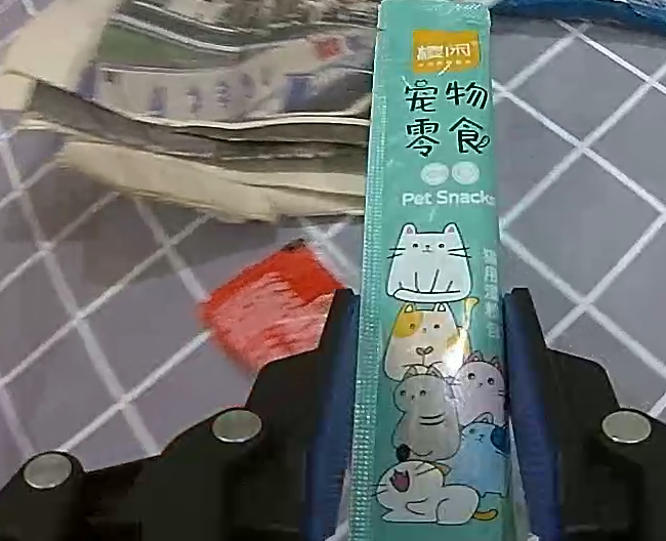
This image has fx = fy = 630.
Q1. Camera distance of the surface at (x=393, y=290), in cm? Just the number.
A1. 12.0

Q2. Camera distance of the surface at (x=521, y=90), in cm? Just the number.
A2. 18.9

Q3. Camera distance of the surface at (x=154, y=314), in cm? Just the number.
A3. 18.5

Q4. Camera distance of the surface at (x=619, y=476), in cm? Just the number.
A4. 7.1

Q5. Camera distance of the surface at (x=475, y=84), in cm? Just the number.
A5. 13.9

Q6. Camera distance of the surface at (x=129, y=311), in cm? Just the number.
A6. 18.8

